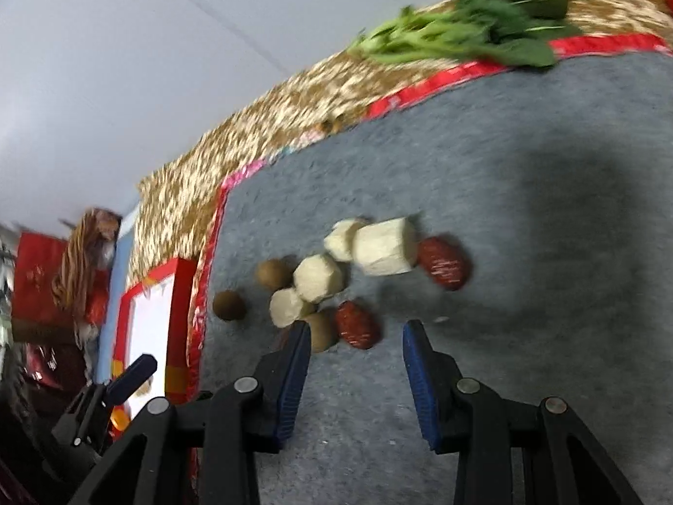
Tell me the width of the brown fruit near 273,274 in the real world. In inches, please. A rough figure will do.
1 inch
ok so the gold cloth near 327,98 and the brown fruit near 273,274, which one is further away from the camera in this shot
the gold cloth
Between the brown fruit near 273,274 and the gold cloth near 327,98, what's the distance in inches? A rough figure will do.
6 inches
